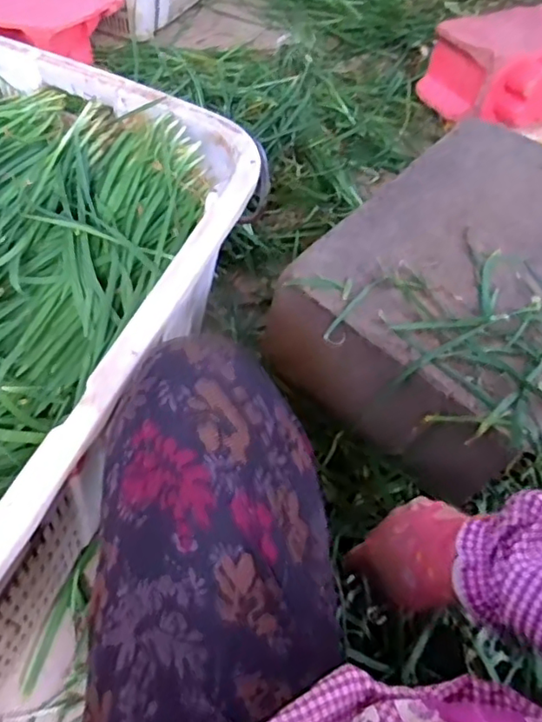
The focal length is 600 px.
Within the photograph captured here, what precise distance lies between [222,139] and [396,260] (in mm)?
252

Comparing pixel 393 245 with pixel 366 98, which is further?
pixel 366 98

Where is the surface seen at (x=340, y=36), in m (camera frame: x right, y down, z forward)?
(0.160, -0.720, 1.266)

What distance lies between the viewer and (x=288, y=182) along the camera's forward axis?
1.010m

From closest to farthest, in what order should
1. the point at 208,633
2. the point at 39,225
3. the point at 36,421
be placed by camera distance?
the point at 208,633
the point at 36,421
the point at 39,225

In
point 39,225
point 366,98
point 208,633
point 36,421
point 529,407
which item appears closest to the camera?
point 208,633

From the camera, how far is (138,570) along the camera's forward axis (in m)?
0.379

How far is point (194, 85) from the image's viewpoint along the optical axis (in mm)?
1023

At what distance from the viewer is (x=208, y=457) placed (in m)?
0.391

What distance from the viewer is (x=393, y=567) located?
539 mm

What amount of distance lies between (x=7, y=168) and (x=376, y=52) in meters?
0.984

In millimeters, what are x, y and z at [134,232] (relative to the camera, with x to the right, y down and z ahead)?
(-123, -116, 520)

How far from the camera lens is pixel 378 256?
2.318 feet

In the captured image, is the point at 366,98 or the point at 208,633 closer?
the point at 208,633

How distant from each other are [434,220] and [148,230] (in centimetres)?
38.2

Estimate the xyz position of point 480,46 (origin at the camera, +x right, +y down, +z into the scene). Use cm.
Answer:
(36.0, -54.0, 100.9)

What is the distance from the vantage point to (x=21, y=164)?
0.533 metres

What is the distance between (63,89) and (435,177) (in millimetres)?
477

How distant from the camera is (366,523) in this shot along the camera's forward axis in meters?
0.723

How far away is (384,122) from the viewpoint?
1154mm

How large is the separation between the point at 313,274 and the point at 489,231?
230 millimetres

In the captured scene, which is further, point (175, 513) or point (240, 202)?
point (240, 202)

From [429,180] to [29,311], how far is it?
53.4 centimetres
